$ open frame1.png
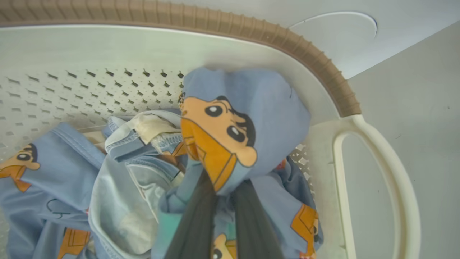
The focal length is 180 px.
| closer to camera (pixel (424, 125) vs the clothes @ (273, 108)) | The clothes @ (273, 108) |
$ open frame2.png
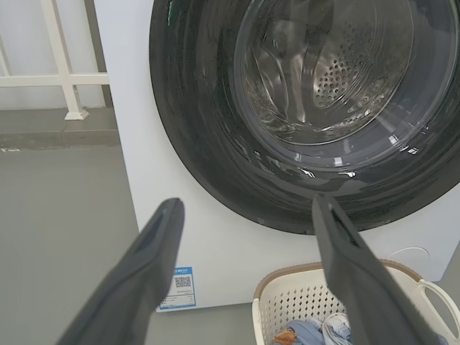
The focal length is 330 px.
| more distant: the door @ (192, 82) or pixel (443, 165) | Pixel (443, 165) |
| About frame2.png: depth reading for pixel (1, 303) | 66.6 cm |
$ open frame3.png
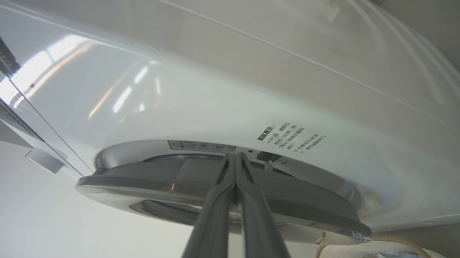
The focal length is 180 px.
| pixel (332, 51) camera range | 15.4 cm |
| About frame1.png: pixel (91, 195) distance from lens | 13.5 cm |
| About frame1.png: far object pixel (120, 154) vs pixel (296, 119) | Pixel (120, 154) |
